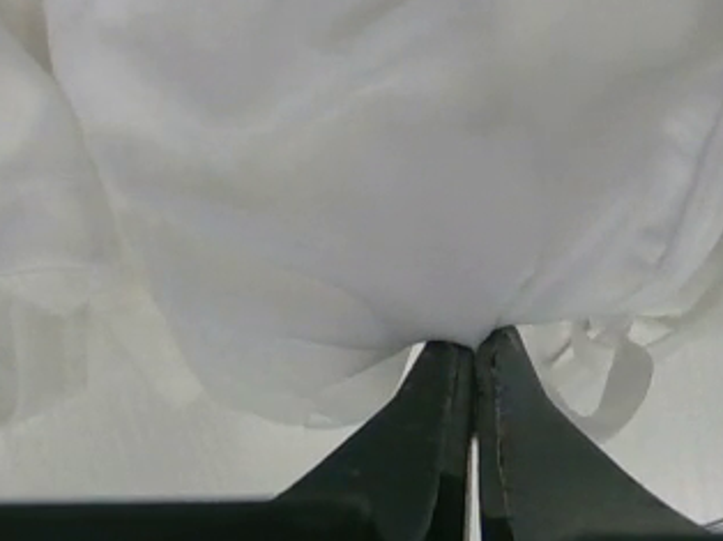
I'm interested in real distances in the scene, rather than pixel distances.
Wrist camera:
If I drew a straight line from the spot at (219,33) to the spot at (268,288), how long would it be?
Estimated: 0.058 meters.
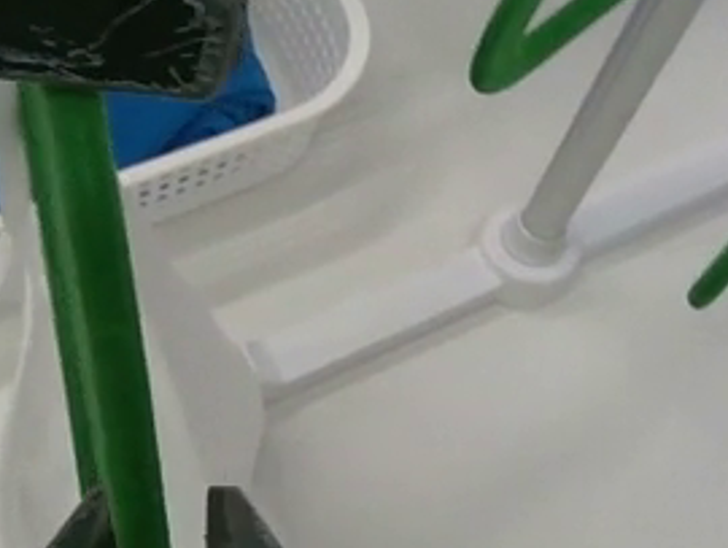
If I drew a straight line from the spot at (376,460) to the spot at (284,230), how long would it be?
Estimated: 0.151 meters.
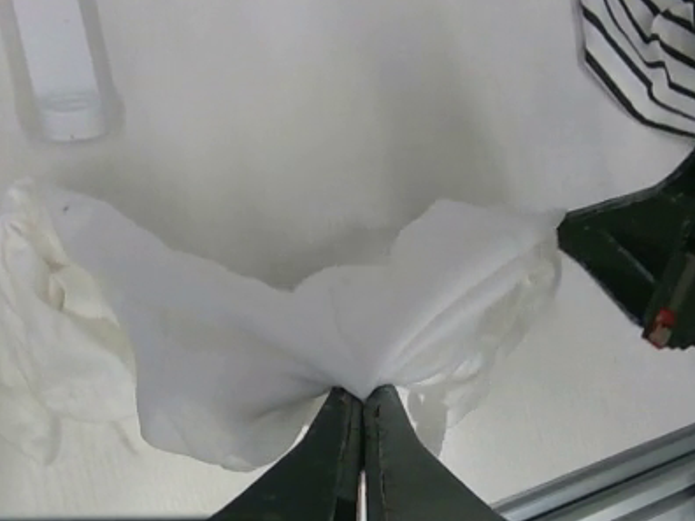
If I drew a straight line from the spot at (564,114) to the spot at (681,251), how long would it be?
Estimated: 0.184 meters.
